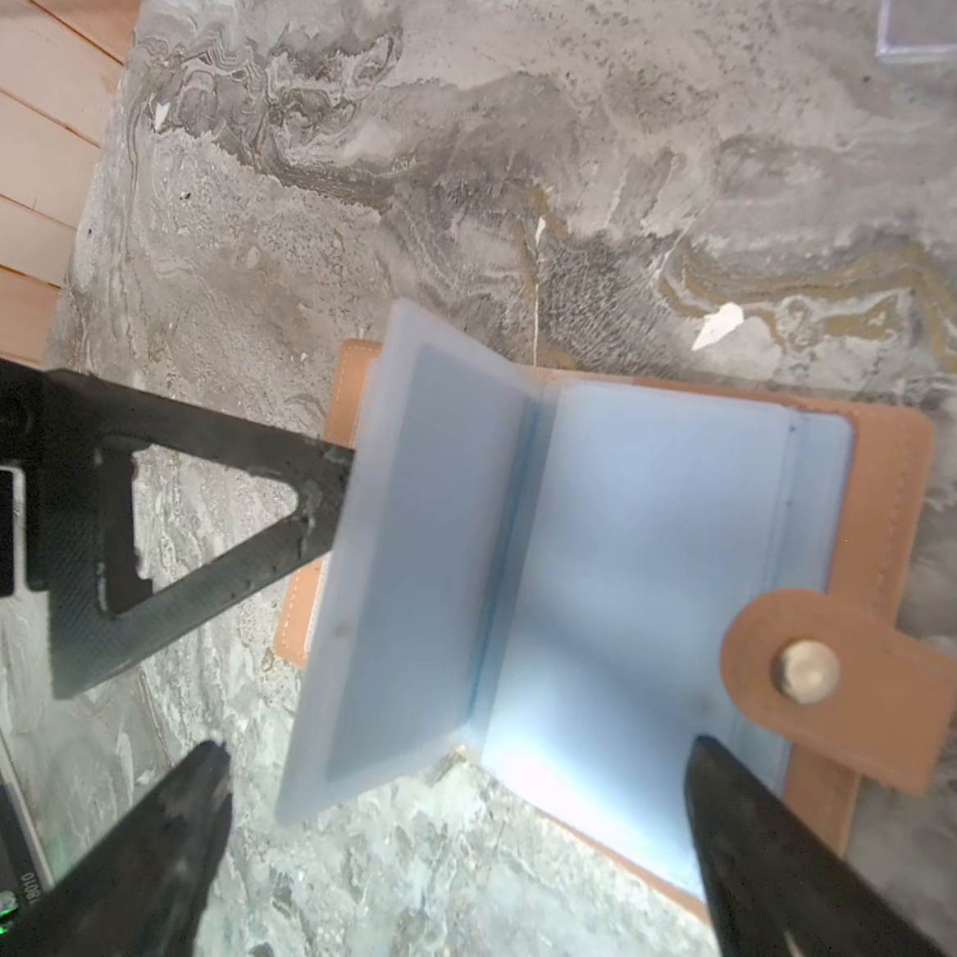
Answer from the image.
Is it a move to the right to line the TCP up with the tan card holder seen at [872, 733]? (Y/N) Y
